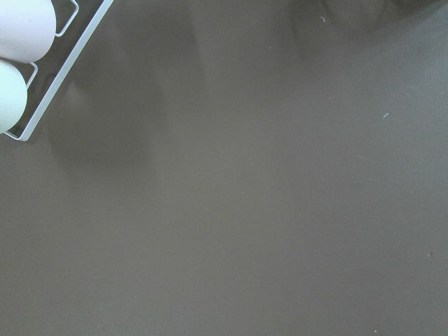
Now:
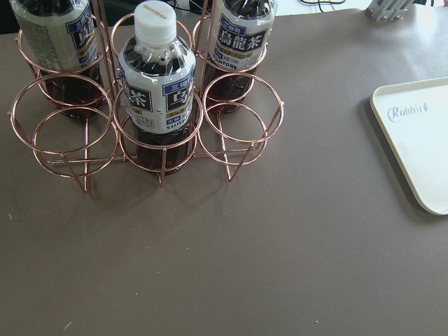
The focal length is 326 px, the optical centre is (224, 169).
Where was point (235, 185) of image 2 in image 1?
out of view
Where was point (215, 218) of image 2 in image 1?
out of view
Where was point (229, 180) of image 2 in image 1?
out of view
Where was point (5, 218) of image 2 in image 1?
[319, 20]
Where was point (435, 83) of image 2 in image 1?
out of view
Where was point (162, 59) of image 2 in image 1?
out of view
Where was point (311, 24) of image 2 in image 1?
out of view
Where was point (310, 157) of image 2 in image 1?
out of view
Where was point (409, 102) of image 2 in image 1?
out of view
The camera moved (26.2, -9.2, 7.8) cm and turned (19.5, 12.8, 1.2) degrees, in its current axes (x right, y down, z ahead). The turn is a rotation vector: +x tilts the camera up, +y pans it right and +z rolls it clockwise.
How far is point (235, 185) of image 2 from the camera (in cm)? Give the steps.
Match in image 1: out of view, so can't triangulate
Estimated depth ≈ 43.4 cm
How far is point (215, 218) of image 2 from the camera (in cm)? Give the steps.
Match in image 1: out of view, so can't triangulate
Estimated depth ≈ 41.2 cm
